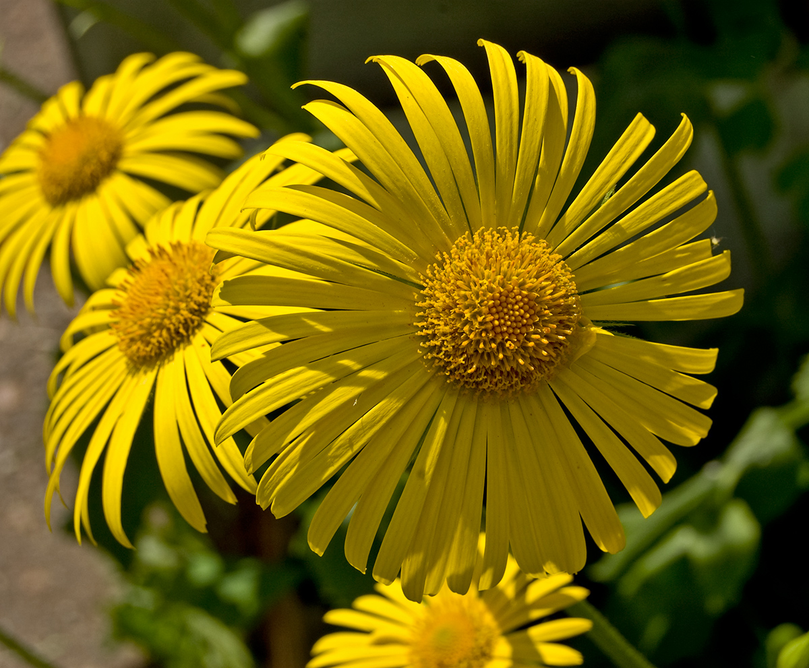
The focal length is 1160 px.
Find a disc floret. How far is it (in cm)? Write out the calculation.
Pixel: (498, 311)
Edges: (469, 389), (527, 234)
Apparent span = √((527 - 469)² + (389 - 234)²) = 165 px
True span ≈ 1.6 cm
Depth = focal length × true span / apparent span = 1160 × 1.6 / 165 = 11.2 cm
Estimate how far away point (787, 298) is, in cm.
17.0
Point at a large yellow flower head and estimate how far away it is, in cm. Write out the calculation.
Pixel: (474, 328)
Edges: (373, 575), (576, 73)
Apparent span = √((576 - 373)² + (575 - 73)²) = 541 px
True span ≈ 5.2 cm
Depth = focal length × true span / apparent span = 1160 × 5.2 / 541 = 11.1 cm
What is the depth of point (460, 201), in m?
0.12
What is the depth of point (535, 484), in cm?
11.1
